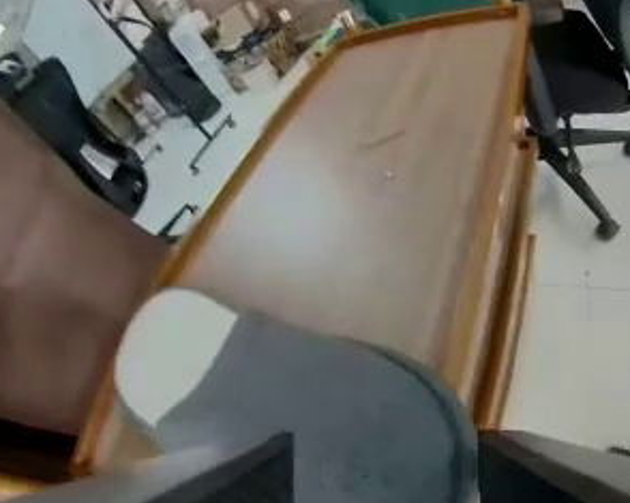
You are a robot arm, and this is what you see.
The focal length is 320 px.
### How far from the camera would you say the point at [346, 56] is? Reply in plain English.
45.1 cm.

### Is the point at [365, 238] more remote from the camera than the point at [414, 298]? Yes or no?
Yes.

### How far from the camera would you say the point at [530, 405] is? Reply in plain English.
Depth: 56.8 cm.

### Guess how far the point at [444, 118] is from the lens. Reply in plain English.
Somewhere near 25.8 cm.

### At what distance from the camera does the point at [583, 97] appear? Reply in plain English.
47.2 cm or so.

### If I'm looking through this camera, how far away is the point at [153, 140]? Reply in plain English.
Around 340.4 cm.

